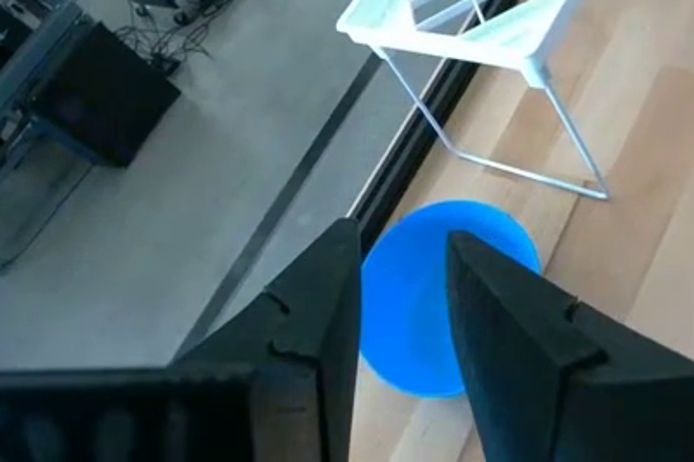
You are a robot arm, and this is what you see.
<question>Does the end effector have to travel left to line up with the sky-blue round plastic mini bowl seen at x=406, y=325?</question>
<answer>no</answer>
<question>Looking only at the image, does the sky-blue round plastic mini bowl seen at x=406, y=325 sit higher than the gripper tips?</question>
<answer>no</answer>
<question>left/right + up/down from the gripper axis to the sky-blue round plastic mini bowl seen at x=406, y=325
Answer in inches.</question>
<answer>1 in to the right / 7 in down</answer>
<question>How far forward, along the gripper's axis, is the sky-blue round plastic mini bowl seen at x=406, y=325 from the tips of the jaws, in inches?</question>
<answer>9 in</answer>
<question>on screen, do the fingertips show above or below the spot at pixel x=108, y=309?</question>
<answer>above</answer>
